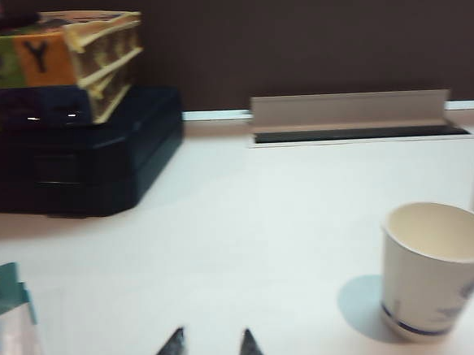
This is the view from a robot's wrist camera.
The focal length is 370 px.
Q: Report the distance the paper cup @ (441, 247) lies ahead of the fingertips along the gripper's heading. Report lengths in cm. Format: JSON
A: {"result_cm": 16.8}
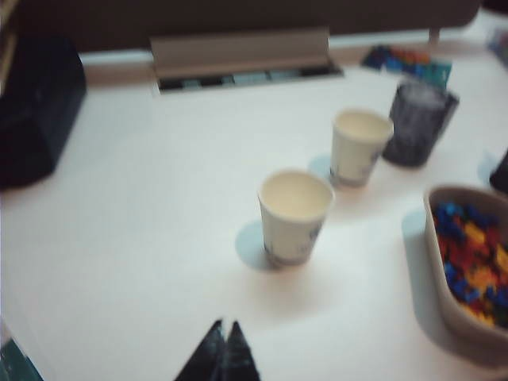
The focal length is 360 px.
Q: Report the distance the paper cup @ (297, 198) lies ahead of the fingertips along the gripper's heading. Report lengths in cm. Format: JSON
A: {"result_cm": 27.5}
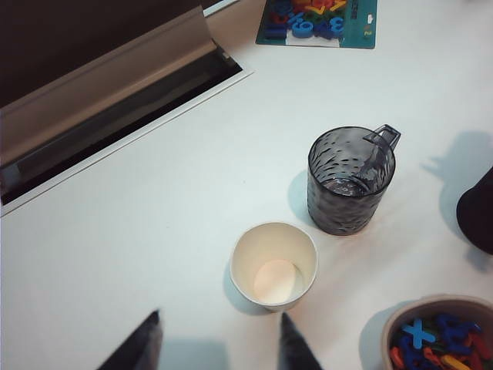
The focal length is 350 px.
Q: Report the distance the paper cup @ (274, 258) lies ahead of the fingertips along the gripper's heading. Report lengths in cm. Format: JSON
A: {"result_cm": 22.1}
